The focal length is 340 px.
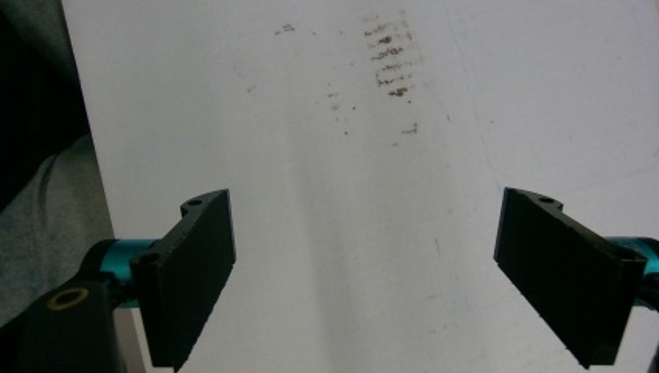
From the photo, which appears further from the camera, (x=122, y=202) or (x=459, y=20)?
(x=459, y=20)

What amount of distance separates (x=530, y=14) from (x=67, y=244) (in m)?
0.472

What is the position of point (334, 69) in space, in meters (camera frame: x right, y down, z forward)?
(0.006, -0.096, 0.273)

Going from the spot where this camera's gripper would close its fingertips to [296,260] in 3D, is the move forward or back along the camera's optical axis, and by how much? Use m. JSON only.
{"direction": "forward", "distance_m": 0.145}

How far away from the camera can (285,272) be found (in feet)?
0.840

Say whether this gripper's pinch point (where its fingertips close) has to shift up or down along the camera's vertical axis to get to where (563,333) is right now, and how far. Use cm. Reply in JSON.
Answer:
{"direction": "down", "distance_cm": 2.5}

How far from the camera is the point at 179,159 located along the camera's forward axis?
254mm

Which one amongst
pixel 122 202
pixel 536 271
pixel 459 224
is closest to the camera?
pixel 536 271

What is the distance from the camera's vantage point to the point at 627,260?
62 millimetres

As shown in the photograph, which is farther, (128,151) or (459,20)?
(459,20)

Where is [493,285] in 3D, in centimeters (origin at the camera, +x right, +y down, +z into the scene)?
(13.5, 8.0, 27.3)

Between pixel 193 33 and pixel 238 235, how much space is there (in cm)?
16.2

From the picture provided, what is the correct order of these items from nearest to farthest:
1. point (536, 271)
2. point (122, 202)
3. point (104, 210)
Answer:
point (536, 271) < point (122, 202) < point (104, 210)

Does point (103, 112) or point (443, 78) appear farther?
point (443, 78)

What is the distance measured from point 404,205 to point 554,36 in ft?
0.676

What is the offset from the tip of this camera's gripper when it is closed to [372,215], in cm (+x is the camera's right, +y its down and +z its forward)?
(2.6, 1.4, 15.5)

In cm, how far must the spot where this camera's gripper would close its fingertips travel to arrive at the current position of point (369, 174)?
16.0

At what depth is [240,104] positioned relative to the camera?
26.2 centimetres

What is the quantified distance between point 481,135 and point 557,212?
21.9 cm

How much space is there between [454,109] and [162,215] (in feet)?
0.809

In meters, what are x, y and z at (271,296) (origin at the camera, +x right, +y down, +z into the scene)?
(-0.043, 0.082, 0.254)

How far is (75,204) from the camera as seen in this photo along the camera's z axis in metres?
0.318

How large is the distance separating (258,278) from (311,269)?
0.040m

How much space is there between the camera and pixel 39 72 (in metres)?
0.338

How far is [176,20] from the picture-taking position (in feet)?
0.860

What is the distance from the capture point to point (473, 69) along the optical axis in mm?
286

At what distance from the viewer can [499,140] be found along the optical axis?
0.284 metres
